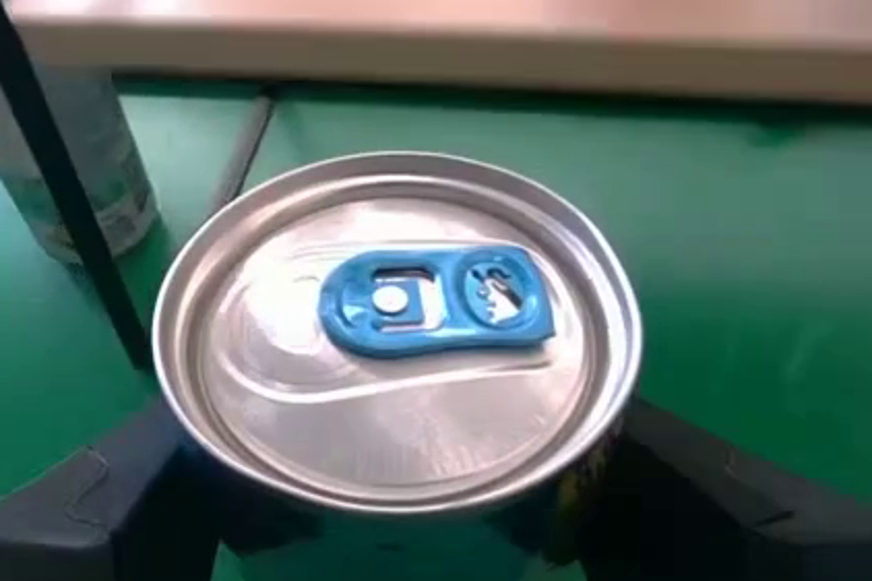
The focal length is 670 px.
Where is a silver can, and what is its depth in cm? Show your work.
Position in the image: (399, 410)
Edges: (170, 405), (623, 405)
Span in the image = 623 - 170 = 453 px
Actual span ≈ 4.8 cm
Distance = focal length × actual span / span in the image = 670 × 4.8 / 453 = 7.1 cm
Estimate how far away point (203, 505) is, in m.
0.082
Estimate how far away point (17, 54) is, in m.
0.159
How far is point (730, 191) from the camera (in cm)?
31.5
